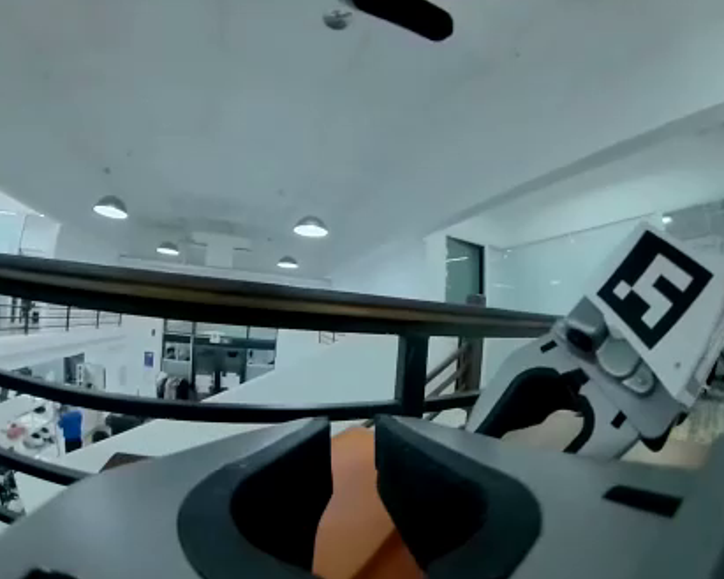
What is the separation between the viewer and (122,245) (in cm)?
462.2

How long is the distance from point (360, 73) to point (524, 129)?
1.65 metres

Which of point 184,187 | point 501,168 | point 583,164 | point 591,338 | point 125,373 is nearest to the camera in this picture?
point 591,338

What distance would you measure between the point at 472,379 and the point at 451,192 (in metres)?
1.88

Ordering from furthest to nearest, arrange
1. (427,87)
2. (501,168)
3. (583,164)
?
(427,87) > (501,168) > (583,164)

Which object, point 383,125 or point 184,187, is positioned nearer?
point 383,125

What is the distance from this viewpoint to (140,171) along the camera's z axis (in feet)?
10.76

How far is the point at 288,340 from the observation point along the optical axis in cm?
674.9

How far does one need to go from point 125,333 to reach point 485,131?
7.89 metres

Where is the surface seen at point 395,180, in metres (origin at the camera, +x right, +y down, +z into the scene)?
(0.471, -1.536, 3.551)

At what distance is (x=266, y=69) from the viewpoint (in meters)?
2.12

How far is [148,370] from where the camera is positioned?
5.38 metres

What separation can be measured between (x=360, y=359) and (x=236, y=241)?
4716 mm

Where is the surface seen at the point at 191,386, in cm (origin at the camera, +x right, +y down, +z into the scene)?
(-438.1, 247.9, 583.4)

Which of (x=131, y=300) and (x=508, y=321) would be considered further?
(x=508, y=321)

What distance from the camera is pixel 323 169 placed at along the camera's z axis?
383.1cm

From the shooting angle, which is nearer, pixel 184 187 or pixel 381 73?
pixel 381 73

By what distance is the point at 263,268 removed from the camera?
19.791 feet

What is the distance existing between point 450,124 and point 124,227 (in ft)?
21.43

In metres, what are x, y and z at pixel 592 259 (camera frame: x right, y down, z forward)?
(2.947, -0.398, 2.759)

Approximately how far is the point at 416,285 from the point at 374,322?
3.40 m

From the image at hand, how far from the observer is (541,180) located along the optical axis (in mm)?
1739

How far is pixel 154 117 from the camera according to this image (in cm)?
237.1
